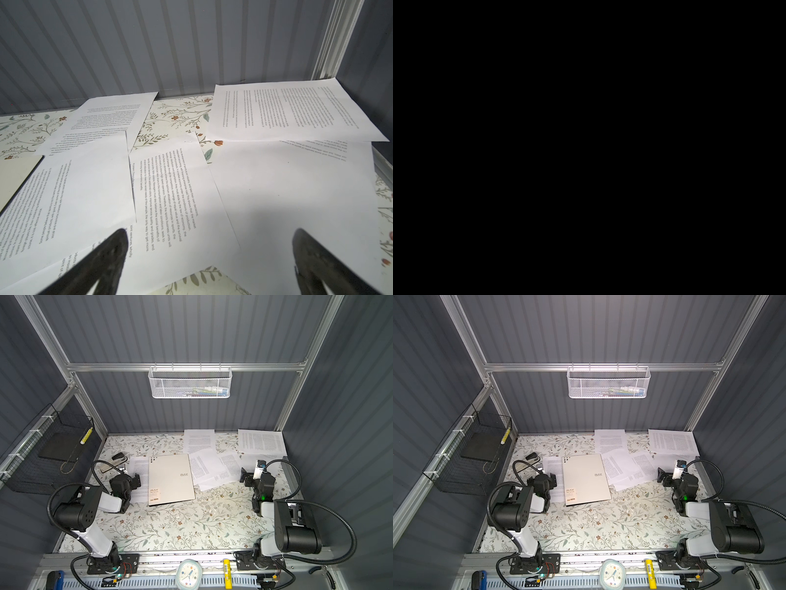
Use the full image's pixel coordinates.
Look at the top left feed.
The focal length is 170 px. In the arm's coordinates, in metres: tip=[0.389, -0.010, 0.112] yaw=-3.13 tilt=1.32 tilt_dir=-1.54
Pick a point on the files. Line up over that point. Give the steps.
Files: at (289, 191)
Spot straight below the gripper: (218, 283)
Error right in the image ≈ 0.099 m
Error up in the image ≈ 0.088 m
Image right, in the arm's axes = (cos(yaw), sin(yaw)) = (cos(-3.13), sin(-3.13)) = (-1.000, -0.012)
Image up, in the arm's axes = (-sin(yaw), cos(yaw)) = (0.012, -1.000)
Move = error right × image right + error up × image up = 0.099 × (-1.000, -0.012) + 0.088 × (0.012, -1.000) = (-0.098, -0.089) m
Goal = tip + move = (0.389, -0.010) + (-0.098, -0.089) = (0.291, -0.099) m
Distance to move = √((-0.098)² + (-0.089)²) = 0.132 m
Lined up to begin with (within 0.02 m)? 0.132 ≥ 0.02, so no
